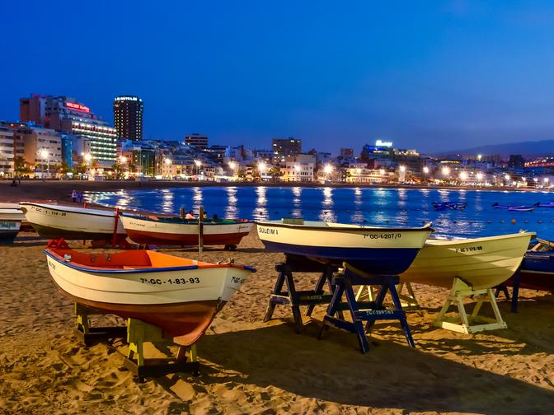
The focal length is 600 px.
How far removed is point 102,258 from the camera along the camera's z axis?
328 inches

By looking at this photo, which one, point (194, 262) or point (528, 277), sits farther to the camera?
point (528, 277)

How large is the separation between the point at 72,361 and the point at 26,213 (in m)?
13.8

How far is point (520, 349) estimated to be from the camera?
333 inches

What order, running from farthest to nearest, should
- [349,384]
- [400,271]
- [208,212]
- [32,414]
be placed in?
[208,212] → [400,271] → [349,384] → [32,414]

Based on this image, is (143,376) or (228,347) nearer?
(143,376)

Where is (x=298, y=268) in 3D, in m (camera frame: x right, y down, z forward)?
(0.33, 0.93, 9.04)

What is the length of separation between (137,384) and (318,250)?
3.03 meters

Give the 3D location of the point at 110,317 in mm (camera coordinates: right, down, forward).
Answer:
(-2666, 1760, 9594)

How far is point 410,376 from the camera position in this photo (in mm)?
7140

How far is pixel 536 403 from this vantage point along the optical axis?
6496 millimetres

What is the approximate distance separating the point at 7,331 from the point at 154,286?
3074 mm

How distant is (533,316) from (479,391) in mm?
4358

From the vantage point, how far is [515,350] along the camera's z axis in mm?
8398

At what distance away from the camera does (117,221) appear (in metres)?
19.0

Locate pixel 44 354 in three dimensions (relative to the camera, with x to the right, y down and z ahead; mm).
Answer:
(-2825, 1786, 7285)

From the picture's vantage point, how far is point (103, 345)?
7.71m

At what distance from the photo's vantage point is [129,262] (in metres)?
8.16

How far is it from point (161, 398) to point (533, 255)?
7.76 meters

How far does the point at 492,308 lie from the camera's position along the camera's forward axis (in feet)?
32.1

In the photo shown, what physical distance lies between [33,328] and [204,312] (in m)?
3.28

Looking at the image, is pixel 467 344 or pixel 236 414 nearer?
pixel 236 414

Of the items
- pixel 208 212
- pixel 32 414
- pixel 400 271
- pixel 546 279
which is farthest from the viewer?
pixel 208 212
